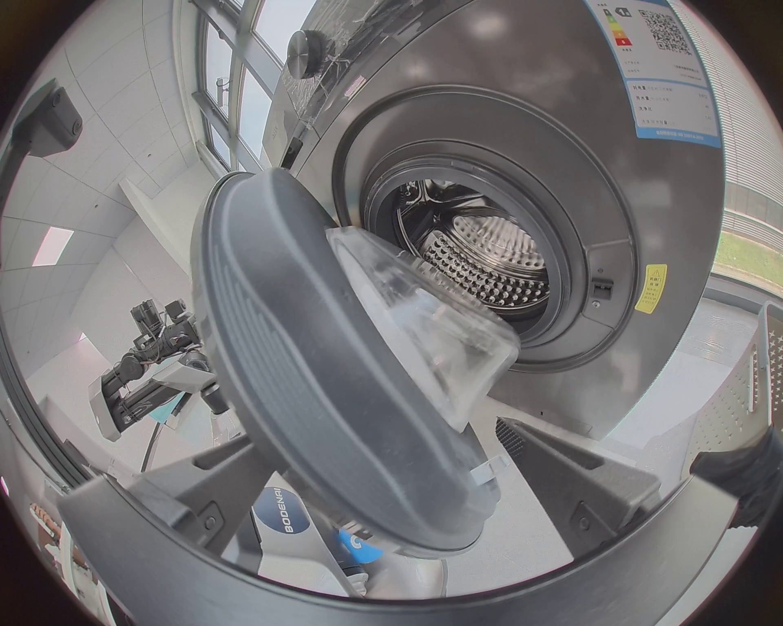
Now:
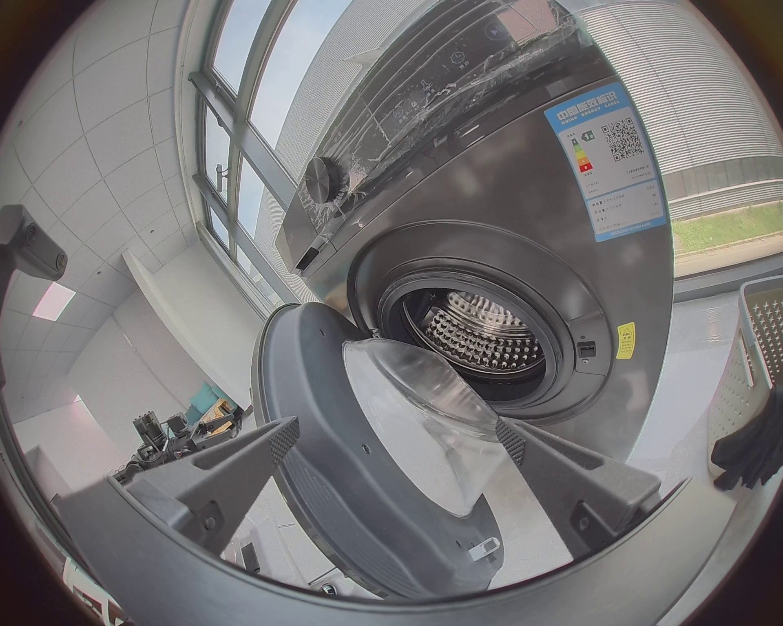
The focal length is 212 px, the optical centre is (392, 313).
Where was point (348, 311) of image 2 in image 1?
[333, 211]
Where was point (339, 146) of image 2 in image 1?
[323, 16]
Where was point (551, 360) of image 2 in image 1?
[557, 294]
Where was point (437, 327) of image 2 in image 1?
[436, 251]
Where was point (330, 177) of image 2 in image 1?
[311, 47]
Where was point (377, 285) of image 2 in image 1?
[365, 180]
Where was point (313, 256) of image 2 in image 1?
[297, 150]
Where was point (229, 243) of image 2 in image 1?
[230, 159]
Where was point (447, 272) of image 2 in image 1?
[446, 160]
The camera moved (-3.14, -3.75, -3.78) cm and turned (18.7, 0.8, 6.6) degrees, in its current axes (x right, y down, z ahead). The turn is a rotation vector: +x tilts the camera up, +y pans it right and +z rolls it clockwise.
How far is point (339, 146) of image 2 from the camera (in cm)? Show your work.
In image 1: (323, 16)
Lens distortion: too large to triangulate
Depth: about 19.0 cm
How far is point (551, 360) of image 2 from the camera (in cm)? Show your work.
In image 1: (557, 294)
Lens distortion: too large to triangulate
Depth: about 22.9 cm
